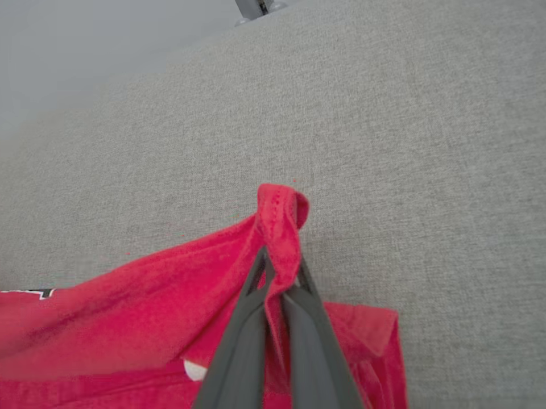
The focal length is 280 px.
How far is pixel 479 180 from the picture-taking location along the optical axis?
133 millimetres

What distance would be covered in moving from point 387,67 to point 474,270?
0.138 meters

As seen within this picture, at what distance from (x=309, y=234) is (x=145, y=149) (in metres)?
0.166

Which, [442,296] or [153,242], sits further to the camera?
[153,242]

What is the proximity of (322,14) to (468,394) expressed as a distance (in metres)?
0.289

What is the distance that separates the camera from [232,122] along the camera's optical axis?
0.700 ft

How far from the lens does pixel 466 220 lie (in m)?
0.127

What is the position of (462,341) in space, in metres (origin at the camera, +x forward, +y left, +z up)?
(0.107, -0.077, -0.055)

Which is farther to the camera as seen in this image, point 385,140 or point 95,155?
point 95,155

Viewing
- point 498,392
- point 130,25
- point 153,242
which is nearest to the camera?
point 498,392

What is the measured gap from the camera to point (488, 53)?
0.547 feet

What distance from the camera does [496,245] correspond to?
4.67 inches

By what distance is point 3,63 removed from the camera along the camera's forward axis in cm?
63.9

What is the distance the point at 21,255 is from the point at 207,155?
0.630 feet

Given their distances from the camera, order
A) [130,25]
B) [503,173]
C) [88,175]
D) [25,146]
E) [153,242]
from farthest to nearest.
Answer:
[130,25] > [25,146] > [88,175] > [153,242] > [503,173]

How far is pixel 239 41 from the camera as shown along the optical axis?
0.945 feet

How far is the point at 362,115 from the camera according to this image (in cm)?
17.5

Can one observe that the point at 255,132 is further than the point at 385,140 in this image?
Yes

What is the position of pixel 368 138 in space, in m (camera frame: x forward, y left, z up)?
(0.165, -0.055, 0.038)

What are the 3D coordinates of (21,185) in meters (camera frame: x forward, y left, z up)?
(0.300, 0.271, 0.021)

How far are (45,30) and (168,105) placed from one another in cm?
55.3

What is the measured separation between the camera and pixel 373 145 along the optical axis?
0.528 feet

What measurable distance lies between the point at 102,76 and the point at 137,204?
62.2cm
